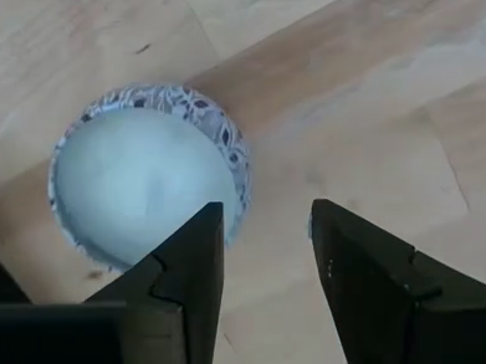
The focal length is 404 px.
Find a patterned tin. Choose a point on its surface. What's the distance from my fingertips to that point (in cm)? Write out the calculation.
Where the fingertips would meet: pixel (263, 214), depth ≈ 11.0 cm
Patterned tin: pixel (142, 177), depth ≈ 12.8 cm
Ahead = object depth - fingertip depth = 12.8 - 11.0 = 1.8 cm
Right of the fingertips ≈ -3.7 cm
Down from the fingertips ≈ -0.9 cm
Total distance = √(ahead² + right² + down²) = √(1.8² + (-3.7)² + (-0.9)²) = 4.2 cm
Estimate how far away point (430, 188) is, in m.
0.153
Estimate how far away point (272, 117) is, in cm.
15.1
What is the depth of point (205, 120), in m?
0.122
